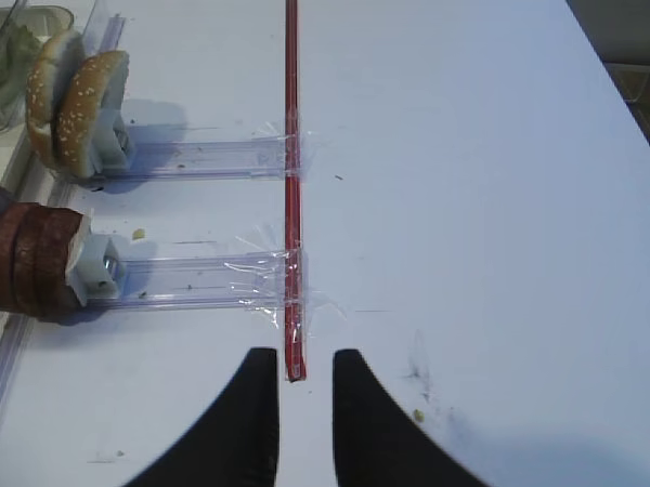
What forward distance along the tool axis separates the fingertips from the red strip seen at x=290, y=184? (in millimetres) 272 millimetres or so.
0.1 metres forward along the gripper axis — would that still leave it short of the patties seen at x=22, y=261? yes
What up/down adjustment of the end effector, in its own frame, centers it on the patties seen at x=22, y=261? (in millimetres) The gripper should go 37 millimetres down.
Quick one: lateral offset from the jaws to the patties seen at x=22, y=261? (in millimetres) From here, 147 millimetres left.
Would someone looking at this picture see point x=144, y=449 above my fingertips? No.
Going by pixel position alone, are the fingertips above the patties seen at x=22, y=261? No.
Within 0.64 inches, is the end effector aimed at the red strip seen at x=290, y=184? no
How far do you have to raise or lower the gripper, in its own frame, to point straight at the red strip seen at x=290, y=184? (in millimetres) You'd move 27 millimetres down.
